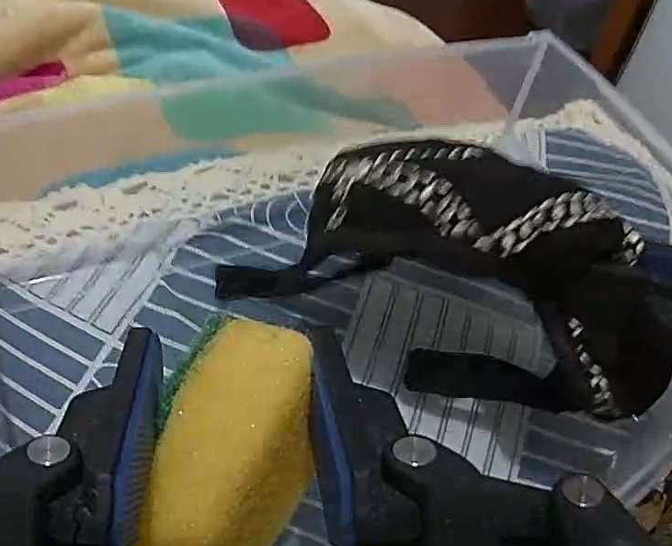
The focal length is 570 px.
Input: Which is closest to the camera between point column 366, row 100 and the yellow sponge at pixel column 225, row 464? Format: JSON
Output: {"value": "yellow sponge at pixel column 225, row 464"}
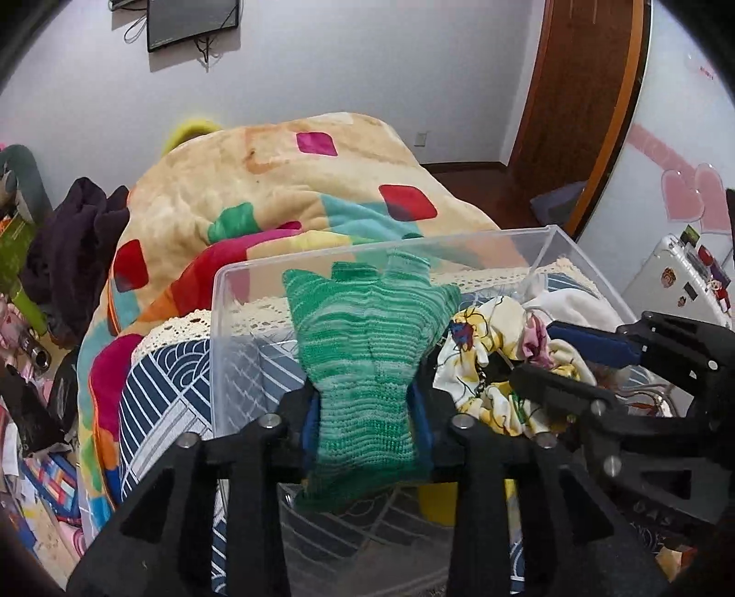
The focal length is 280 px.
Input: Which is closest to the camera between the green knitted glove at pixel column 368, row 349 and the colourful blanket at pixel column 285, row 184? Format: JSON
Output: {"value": "green knitted glove"}
